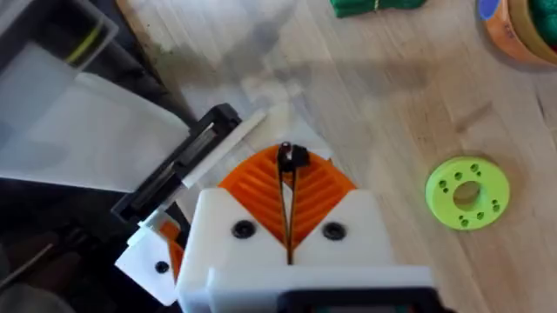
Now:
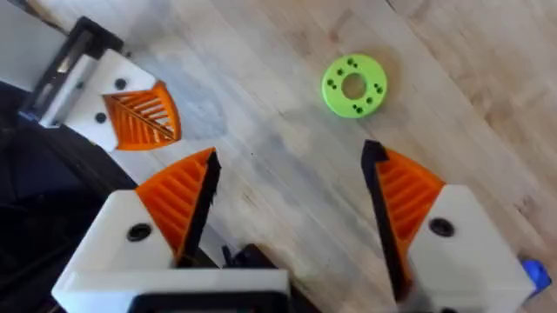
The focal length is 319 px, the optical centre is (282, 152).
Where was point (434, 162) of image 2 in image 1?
[524, 296]
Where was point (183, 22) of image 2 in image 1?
[290, 61]
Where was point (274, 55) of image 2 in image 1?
[385, 130]
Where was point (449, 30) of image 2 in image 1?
out of view
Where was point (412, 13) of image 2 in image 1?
out of view
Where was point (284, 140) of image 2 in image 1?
hidden
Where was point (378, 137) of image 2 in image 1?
[470, 253]
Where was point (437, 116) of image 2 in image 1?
[547, 249]
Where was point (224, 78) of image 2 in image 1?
[318, 139]
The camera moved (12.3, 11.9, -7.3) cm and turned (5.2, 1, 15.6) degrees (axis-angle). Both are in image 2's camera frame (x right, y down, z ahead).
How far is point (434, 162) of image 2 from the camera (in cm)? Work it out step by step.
In image 1: (524, 296)
Lens distortion: small
With the camera's turn undone = (524, 296) rotated by (-5.2, -1, -15.6) degrees = (558, 257)
Shift in x = 558 - 434 = 124 px
Pixels from centre = 558 - 282 = 276 px
Depth = (focal length * move right - pixels from centre * move ahead) / shift = (319 * 12.3 - 276 * (-7.3)) / 124 = (3923.7 - (-2014.8)) / 124 = 5938.5 / 124 = 47.9 cm
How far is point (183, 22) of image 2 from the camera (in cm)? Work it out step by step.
In image 1: (290, 61)
Lens distortion: small
With the camera's turn undone = (290, 61) rotated by (-5.2, -1, -15.6) degrees = (264, 93)
Shift in x = 264 - 183 = 81 px
Pixels from centre = 264 - 282 = -18 px
Depth = (focal length * move right - pixels from centre * move ahead) / shift = (319 * 12.3 - (-18) * (-7.3)) / 81 = (3923.7 - 131.4) / 81 = 3792.3 / 81 = 46.8 cm
